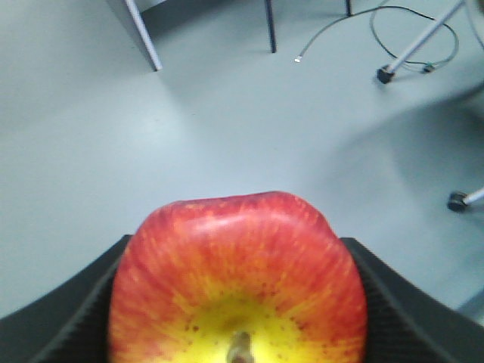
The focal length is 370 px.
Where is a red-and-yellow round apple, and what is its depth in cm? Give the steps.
Position in the image: (237, 287)
Edge pixels: (116, 277), (358, 277)
Apparent size = 358 - 116 = 242 px
Real size ≈ 6.1 cm
Depth = focal length · real size / apparent size = 370 · 6.1 / 242 = 9.3 cm
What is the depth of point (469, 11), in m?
0.911
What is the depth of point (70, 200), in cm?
125.4
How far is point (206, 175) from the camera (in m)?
1.253
